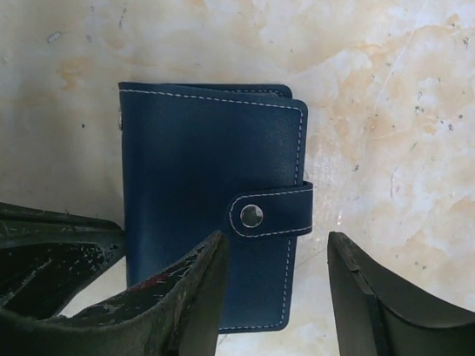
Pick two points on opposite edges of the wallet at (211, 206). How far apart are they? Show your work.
Real size ≈ 7.8 cm
Edge pixels: (125, 210), (311, 202)
Size in the image = sqrt((311 - 125)^2 + (210 - 202)^2) = 186 px
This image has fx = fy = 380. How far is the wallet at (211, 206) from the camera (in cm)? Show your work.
Distance = focal length * real size / size in the image = 380 * 7.8 / 186 = 15.9 cm
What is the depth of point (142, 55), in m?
0.160
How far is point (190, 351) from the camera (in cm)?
9.0
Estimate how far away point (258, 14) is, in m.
0.167
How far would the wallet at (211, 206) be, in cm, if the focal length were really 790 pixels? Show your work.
Distance = focal length * real size / size in the image = 790 * 7.8 / 186 = 33.1 cm
